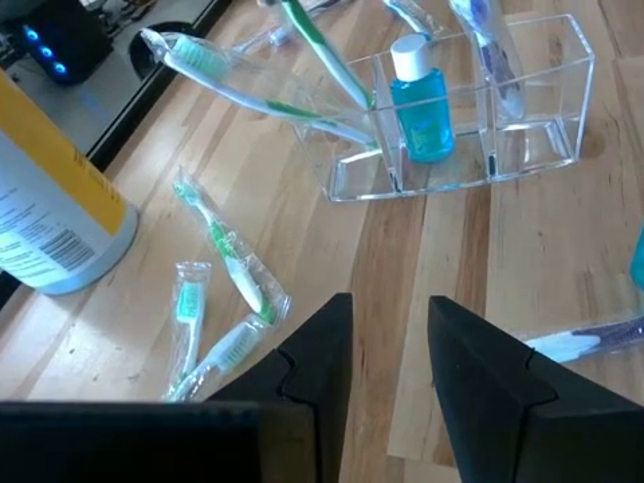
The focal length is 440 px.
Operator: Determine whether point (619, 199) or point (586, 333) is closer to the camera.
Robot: Measured from the camera, the closer of point (619, 199) and point (586, 333) is point (586, 333).
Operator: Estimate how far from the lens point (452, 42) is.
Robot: Measured from the camera, point (452, 42) is 0.450 meters away.
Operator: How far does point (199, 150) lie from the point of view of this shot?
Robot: Relative to the camera, point (199, 150) sits at a depth of 0.491 meters.
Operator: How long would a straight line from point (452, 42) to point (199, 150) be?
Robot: Point (199, 150) lies at a distance from point (452, 42) of about 0.297 meters.
